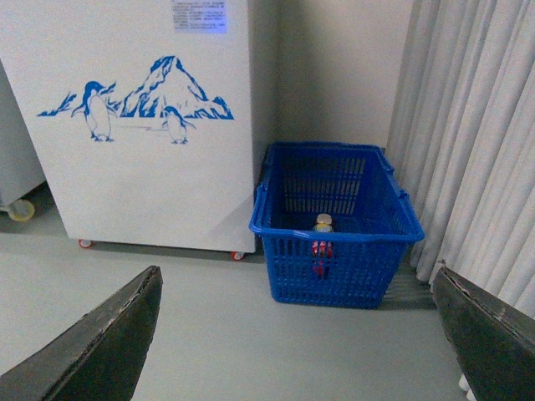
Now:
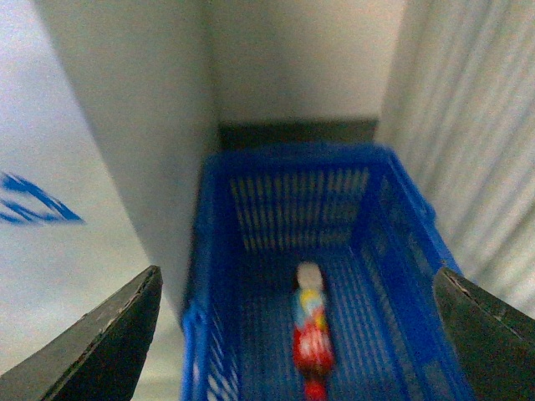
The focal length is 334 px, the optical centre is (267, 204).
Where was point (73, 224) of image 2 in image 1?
hidden
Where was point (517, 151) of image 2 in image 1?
out of view
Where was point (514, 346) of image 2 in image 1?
on the gripper
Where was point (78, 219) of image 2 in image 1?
hidden
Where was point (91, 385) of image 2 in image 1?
on the gripper
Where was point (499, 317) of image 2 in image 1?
on the gripper
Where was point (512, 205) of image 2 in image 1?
out of view
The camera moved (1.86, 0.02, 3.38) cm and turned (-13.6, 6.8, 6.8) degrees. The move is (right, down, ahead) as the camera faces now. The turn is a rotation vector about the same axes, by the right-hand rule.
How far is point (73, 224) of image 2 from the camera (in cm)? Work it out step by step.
In image 1: hidden, so can't triangulate
Depth by eye ≈ 26.0 cm
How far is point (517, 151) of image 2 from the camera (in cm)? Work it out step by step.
In image 1: out of view, so can't triangulate
Depth by eye ≈ 40.7 cm
